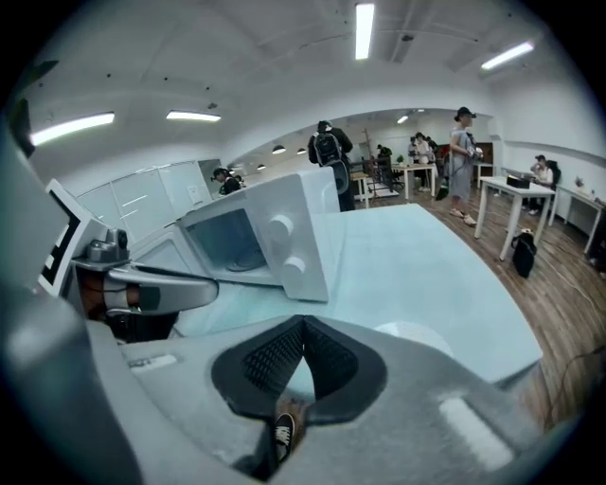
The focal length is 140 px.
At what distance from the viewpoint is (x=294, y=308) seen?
0.293 metres

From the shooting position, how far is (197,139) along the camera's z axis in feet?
9.011

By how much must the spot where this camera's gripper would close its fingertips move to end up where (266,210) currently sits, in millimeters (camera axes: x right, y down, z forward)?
(-50, -99, 98)

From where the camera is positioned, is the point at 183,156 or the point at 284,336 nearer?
the point at 284,336

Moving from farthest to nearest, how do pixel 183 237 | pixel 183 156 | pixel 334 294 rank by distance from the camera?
pixel 183 156, pixel 183 237, pixel 334 294

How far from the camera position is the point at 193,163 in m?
2.739

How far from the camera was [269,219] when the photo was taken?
0.210 meters

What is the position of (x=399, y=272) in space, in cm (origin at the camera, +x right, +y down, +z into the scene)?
(22.3, 7.2, 29.9)

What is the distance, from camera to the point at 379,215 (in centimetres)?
62.8

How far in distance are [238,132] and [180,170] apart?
1.906m

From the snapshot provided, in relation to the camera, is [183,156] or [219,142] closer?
[183,156]

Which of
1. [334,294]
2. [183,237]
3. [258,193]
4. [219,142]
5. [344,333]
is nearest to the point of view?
[344,333]

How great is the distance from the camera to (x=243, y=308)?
0.319 meters

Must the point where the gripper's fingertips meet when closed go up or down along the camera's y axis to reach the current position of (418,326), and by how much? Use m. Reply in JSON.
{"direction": "down", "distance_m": 0.082}

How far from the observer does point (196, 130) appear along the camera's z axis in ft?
8.677

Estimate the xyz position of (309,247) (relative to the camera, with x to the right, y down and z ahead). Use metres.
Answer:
(0.006, 0.009, 0.214)

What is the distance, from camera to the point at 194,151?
2728 millimetres

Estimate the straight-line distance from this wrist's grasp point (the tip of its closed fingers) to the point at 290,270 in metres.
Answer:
0.126

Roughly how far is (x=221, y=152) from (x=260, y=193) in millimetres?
4884

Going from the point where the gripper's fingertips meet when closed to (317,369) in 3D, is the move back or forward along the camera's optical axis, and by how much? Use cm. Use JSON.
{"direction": "back", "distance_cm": 2.9}

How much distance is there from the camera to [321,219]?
0.238m

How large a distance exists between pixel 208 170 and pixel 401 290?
4682 millimetres

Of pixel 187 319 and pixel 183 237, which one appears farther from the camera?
pixel 183 237

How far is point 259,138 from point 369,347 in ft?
14.604

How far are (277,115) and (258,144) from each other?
93.7cm

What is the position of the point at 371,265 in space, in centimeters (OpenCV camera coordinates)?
(17.3, 6.2, 34.8)

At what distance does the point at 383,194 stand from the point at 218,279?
3.980m
